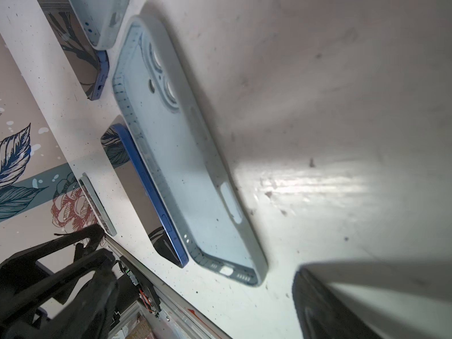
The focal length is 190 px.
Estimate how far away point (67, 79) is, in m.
0.248
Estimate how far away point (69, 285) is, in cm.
13.8
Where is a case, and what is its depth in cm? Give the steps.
Position in the image: (188, 166)
Endpoints: (127, 32), (234, 280)
Size in the image = √((234 − 127)² + (280 − 32)²) = 270 px
Real size ≈ 16.1 cm
Distance = focal length × real size ÷ size in the image = 190 × 16.1 ÷ 270 = 11.3 cm
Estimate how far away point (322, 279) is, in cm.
8.8
